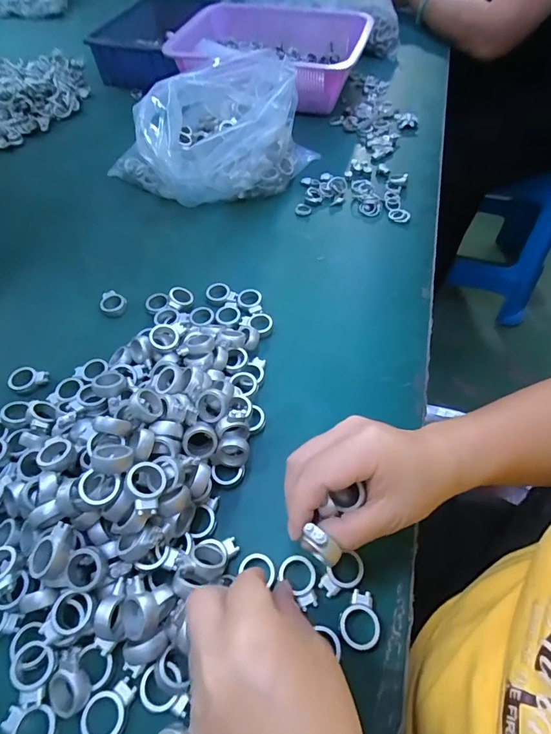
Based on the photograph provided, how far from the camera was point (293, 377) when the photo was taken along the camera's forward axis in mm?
404

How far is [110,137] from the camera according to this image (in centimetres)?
64.0

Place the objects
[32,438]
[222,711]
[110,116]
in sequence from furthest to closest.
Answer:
1. [110,116]
2. [32,438]
3. [222,711]

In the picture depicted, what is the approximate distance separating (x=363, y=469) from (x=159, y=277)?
1.085ft

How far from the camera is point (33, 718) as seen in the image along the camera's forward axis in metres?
0.252

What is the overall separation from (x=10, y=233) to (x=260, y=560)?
20.41 inches

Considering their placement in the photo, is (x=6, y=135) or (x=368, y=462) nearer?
(x=368, y=462)

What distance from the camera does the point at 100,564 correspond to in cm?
26.8

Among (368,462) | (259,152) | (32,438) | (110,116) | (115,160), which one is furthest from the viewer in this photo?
(110,116)

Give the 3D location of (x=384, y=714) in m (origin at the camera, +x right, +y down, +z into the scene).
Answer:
(0.067, 0.215, 0.254)

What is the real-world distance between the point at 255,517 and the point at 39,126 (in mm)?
712

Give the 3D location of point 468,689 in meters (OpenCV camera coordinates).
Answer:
(0.112, 0.188, 0.240)

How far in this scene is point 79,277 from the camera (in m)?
0.485

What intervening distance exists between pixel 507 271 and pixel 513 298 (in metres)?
0.089

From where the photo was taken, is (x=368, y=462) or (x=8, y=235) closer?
(x=368, y=462)

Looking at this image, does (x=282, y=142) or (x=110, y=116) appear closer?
(x=282, y=142)

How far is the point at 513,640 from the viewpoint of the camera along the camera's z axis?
214 mm

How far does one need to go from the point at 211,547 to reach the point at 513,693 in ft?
0.624

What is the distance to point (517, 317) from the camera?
130.0 centimetres

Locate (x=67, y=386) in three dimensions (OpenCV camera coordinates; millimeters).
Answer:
(-194, 18, 386)

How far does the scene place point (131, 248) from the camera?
50.2 cm

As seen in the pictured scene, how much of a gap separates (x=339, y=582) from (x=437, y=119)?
672 mm

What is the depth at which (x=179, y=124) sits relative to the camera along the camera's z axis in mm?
448
